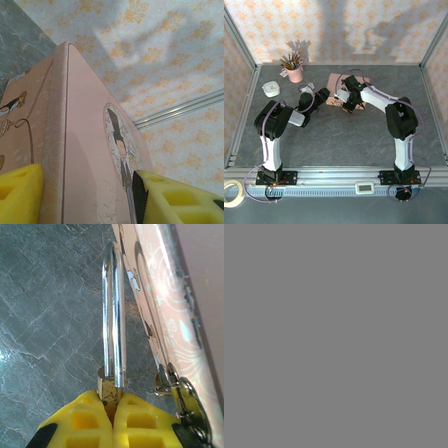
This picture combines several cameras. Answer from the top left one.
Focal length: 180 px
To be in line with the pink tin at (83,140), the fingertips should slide 0.3 cm to the left.
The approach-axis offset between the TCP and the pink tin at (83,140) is 3.3 cm.
